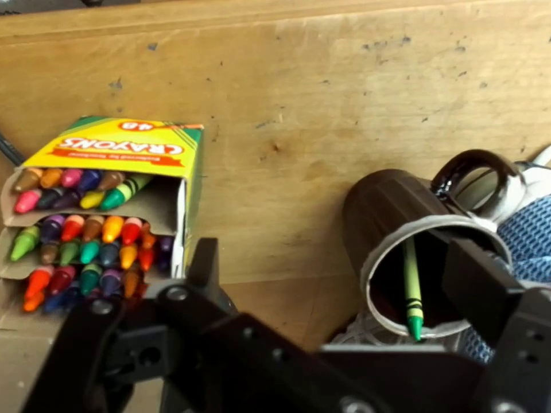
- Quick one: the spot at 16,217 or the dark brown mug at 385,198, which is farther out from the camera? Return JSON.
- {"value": "dark brown mug at 385,198"}
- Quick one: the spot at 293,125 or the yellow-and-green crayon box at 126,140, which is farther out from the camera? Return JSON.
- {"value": "spot at 293,125"}
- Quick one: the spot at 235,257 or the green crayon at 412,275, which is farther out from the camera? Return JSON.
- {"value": "spot at 235,257"}
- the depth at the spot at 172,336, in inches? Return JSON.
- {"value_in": 4.4}
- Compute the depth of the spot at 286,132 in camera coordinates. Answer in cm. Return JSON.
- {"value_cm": 26.8}
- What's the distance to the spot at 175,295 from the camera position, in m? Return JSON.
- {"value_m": 0.112}
